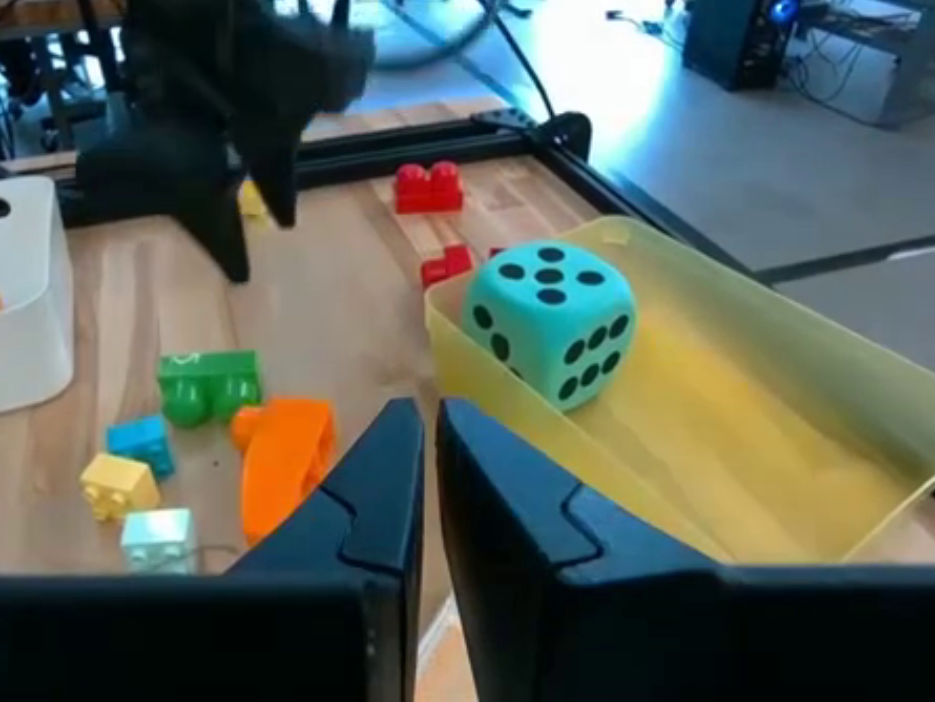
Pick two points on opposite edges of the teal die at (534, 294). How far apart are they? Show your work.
Physical span: about 10.4 cm
Opposite edges: (490, 257), (617, 364)
Span in the image = sqrt((617 - 490)^2 + (364 - 257)^2) = 166 px
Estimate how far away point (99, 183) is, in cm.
30.1
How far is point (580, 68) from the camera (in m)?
3.557
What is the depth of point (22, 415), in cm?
44.7
